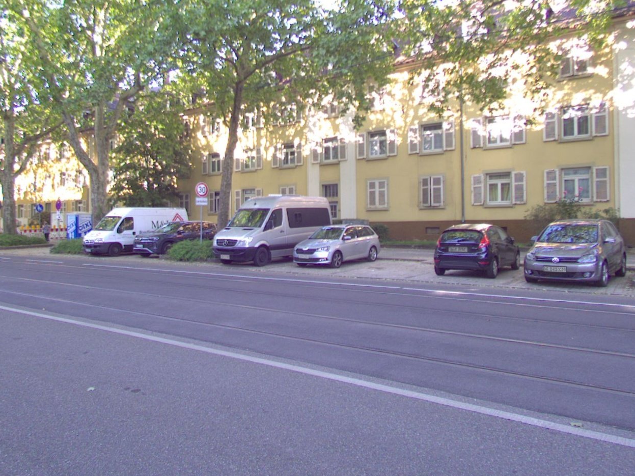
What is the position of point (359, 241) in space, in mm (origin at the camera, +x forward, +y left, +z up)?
(18870, -1508, -104)

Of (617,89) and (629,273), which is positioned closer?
(629,273)

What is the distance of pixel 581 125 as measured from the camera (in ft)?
82.2

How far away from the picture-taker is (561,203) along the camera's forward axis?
81.3 ft

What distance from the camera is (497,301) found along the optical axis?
9606 millimetres

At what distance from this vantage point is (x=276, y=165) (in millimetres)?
34623

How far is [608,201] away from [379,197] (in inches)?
448

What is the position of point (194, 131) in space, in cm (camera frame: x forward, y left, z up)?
(3918, 974, 822)

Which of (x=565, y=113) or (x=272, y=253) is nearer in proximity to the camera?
(x=272, y=253)

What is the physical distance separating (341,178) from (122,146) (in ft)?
55.3

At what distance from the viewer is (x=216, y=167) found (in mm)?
38216

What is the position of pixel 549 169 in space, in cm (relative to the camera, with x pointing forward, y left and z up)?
(2536, -1109, 323)

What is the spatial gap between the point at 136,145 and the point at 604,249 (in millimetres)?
33819

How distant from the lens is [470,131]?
2742 cm

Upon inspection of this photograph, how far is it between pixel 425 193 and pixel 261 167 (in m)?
12.2

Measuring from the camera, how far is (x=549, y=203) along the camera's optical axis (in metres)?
25.5

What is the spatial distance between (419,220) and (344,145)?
21.5ft

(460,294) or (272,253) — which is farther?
(272,253)

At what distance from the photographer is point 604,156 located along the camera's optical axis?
79.4ft

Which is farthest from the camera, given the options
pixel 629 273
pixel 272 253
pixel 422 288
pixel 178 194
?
pixel 178 194

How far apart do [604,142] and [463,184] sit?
6.52m

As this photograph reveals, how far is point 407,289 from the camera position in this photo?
11144 millimetres

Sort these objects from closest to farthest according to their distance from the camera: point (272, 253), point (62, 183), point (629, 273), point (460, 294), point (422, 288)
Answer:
point (460, 294) → point (422, 288) → point (629, 273) → point (272, 253) → point (62, 183)
